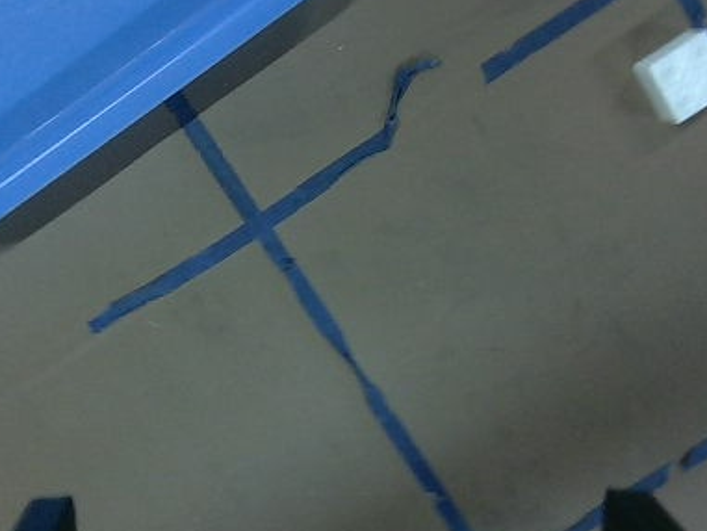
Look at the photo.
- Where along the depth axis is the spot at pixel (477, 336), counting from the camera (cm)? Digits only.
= 46.7
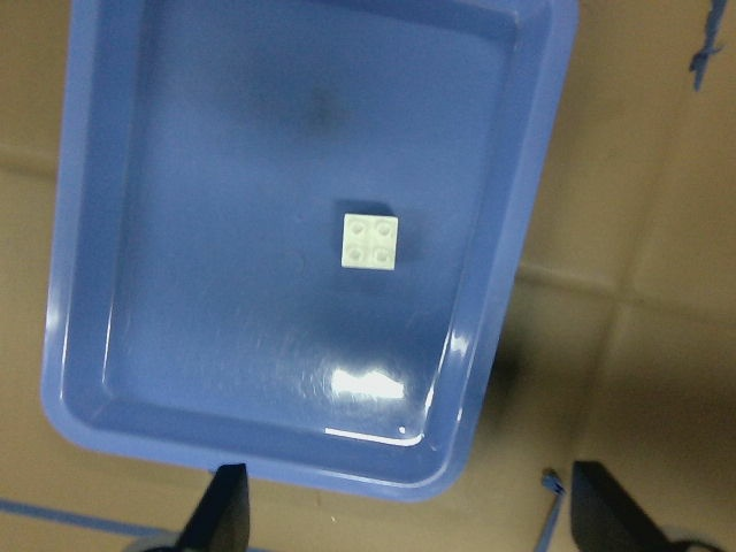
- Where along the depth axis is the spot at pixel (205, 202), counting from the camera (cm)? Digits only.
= 34.6
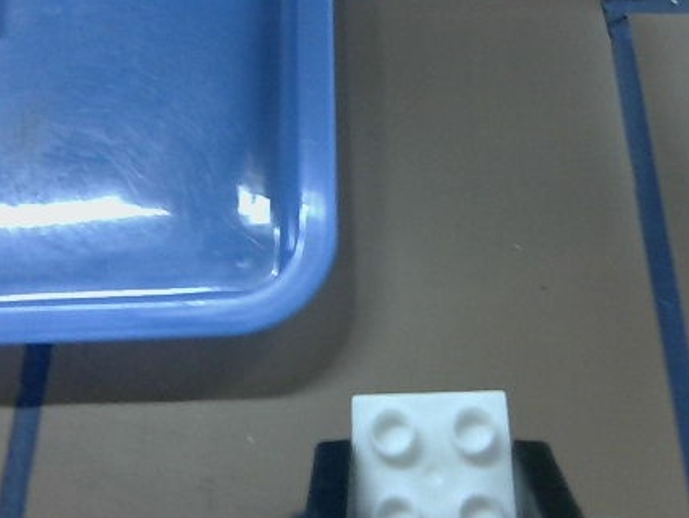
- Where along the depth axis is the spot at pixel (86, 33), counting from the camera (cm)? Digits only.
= 34.6
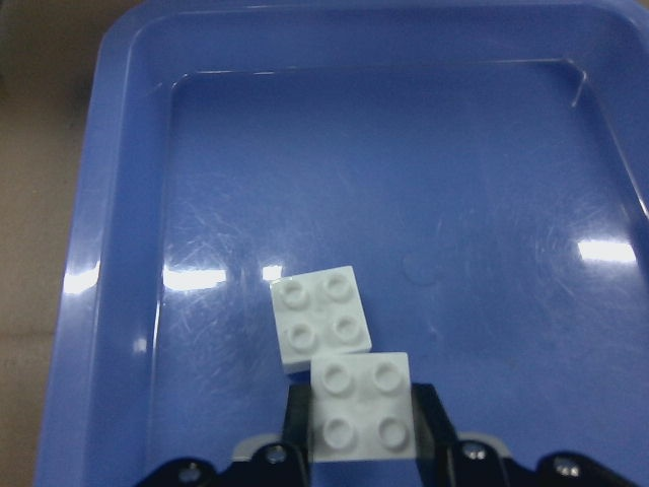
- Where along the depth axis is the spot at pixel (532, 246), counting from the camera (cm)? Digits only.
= 20.7
